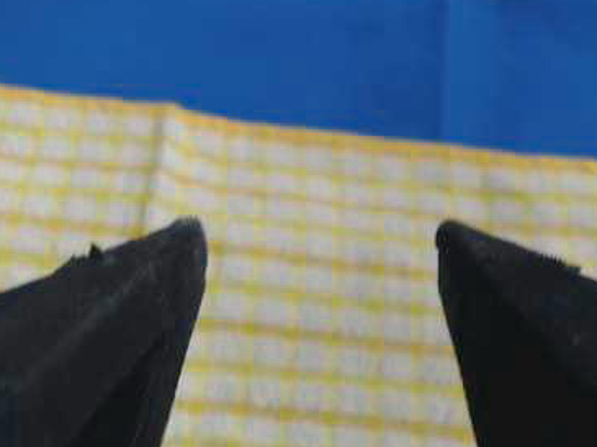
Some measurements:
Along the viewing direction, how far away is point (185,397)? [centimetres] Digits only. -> 31.3
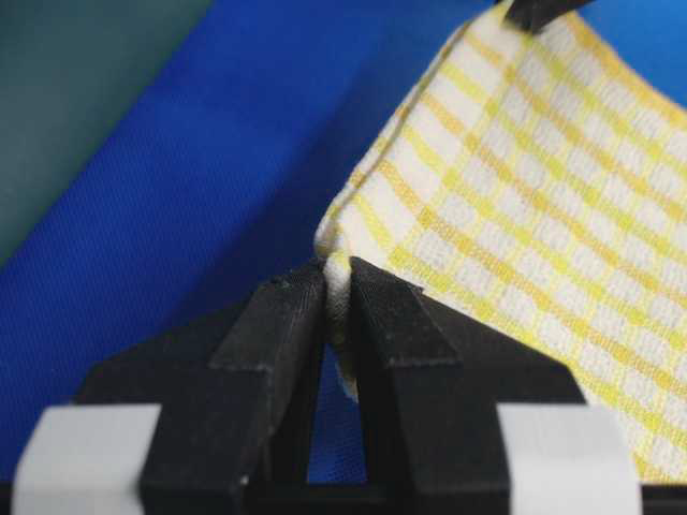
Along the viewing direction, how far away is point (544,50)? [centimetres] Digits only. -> 22.7
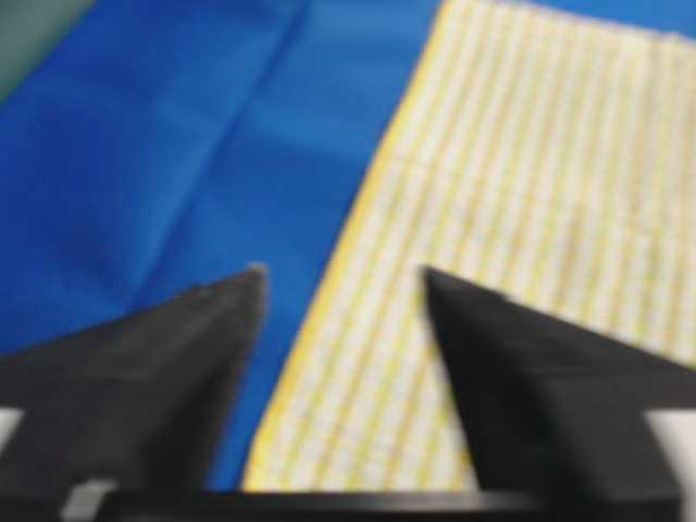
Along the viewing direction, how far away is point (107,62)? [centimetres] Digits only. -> 40.5
